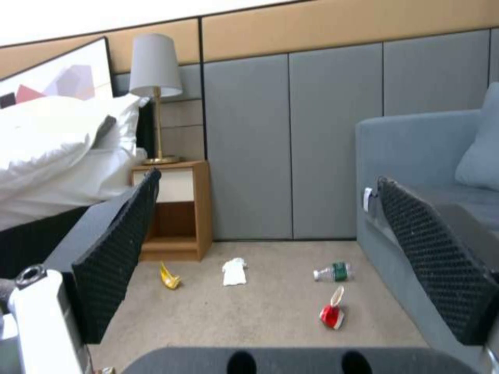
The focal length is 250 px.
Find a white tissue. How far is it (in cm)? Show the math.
Position in the image: (234, 271)
Edge pixels: (223, 272), (244, 270)
Span in pixels = sqrt((244 - 223)**2 + (272 - 270)**2) = 21 px
Real span ~ 10.8 cm
Depth = focal length * real span / span in pixels = 250 * 10.8 / 21 = 128.6 cm
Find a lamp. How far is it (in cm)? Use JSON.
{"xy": [156, 67], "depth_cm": 145.1}
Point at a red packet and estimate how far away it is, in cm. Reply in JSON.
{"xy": [333, 310], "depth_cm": 87.9}
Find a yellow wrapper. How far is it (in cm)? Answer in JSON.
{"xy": [170, 276], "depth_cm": 122.9}
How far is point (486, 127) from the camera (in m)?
1.136
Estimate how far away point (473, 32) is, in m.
1.451
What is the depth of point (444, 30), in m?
1.468
